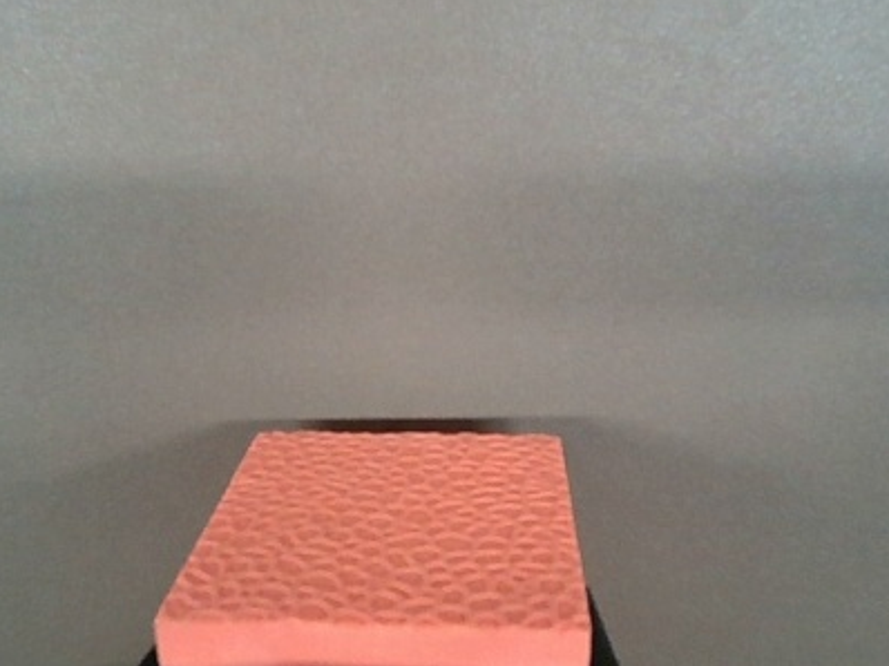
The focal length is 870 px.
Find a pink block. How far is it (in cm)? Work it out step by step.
Location: (376, 624)
Edges: (157, 640), (588, 640)
Size in pixels = 588 - 157 = 431 px
True size: about 5.7 cm
Distance from the camera = focal length * true size / size in pixels = 870 * 5.7 / 431 = 11.5 cm
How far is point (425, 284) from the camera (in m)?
0.176
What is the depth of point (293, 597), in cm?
11.6
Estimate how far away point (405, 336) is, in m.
0.179
